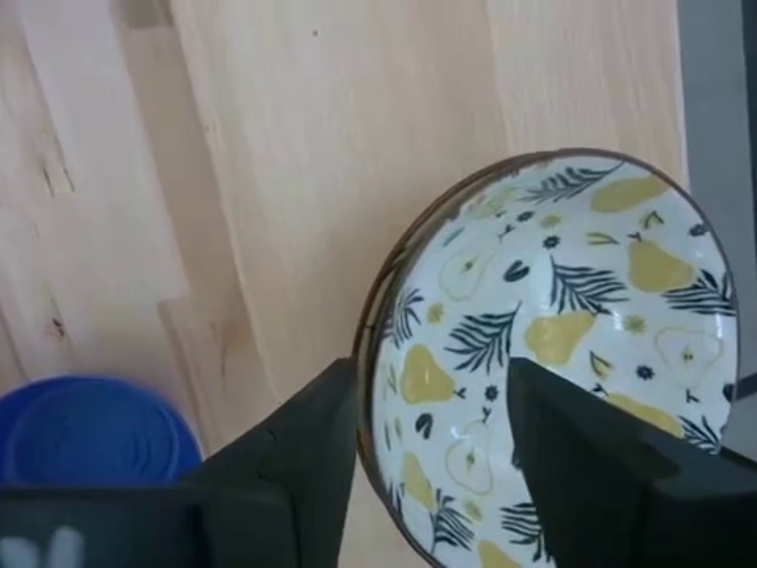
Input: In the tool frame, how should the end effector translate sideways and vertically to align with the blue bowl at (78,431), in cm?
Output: The sideways and vertical offset from the gripper's axis to the blue bowl at (78,431) is 18.2 centimeters left and 12.1 centimeters down.
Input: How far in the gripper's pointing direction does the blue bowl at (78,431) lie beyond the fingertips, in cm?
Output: 14.4 centimeters more.
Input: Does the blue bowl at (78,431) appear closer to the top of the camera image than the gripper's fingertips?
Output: No.
